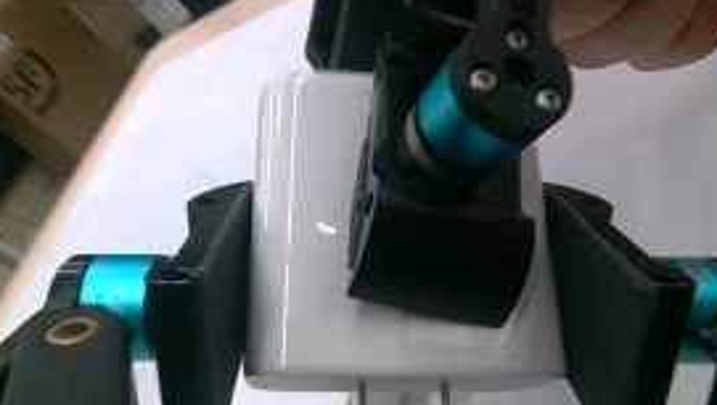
Under 2 in from the camera, the surface at (596, 239)? Reply YES or NO.

NO

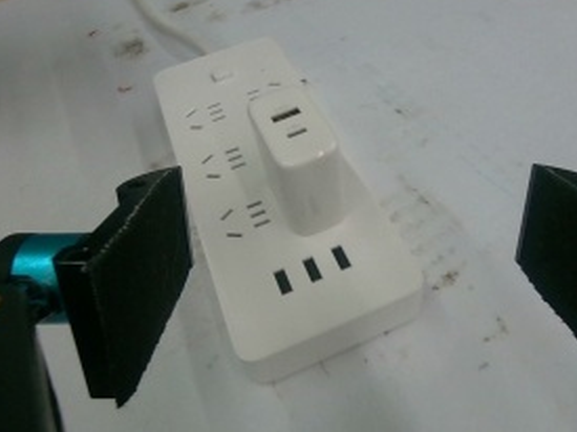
Under 6.8 in from the camera, the surface at (374, 122)? Reply YES or NO.

NO

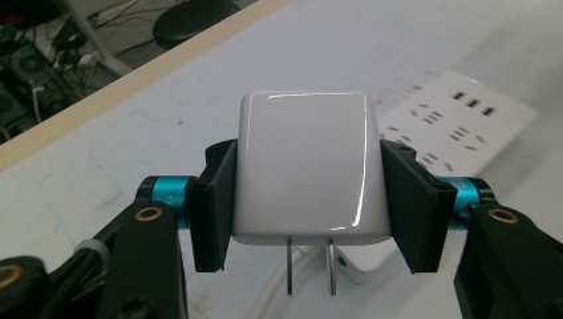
Under 11 in from the camera, the surface at (345, 279)? Reply YES or NO.

YES

